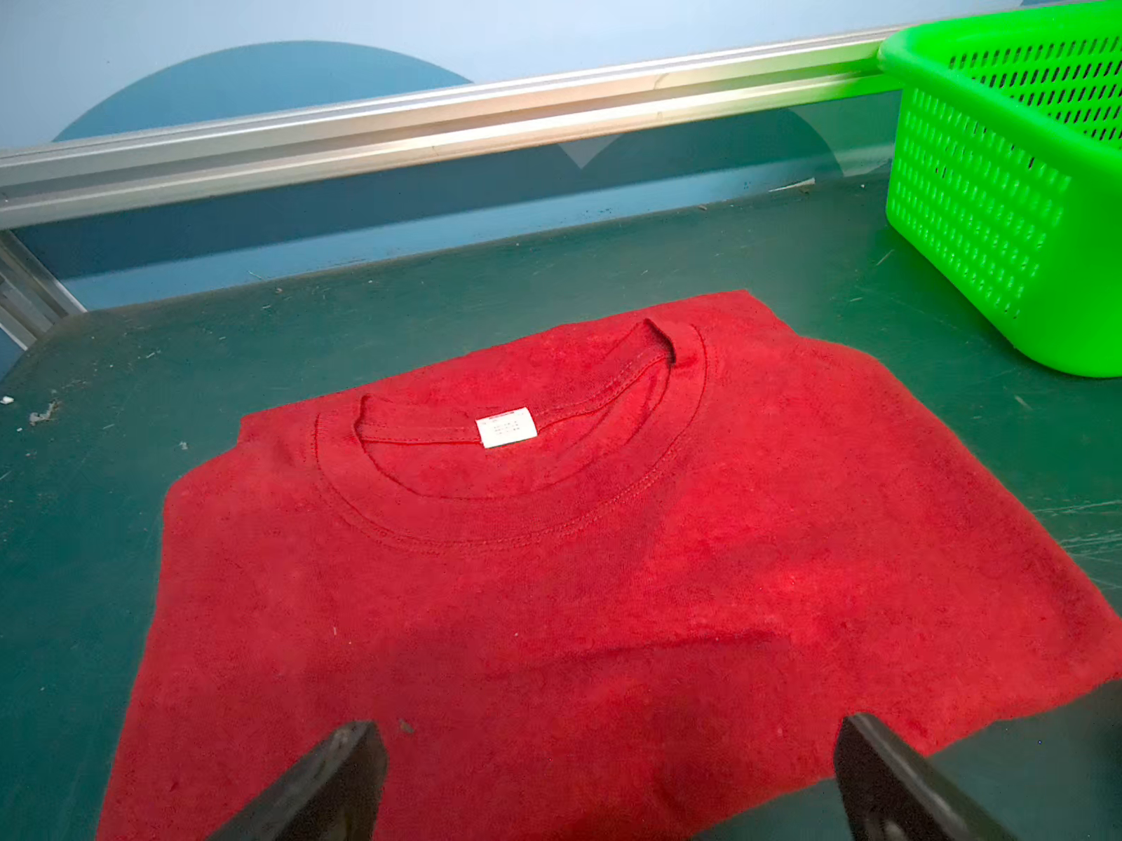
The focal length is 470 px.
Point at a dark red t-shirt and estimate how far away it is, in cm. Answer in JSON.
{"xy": [608, 611], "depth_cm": 16.5}
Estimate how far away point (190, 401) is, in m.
0.257
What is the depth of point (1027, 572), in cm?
16.4
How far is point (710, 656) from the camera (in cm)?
15.4
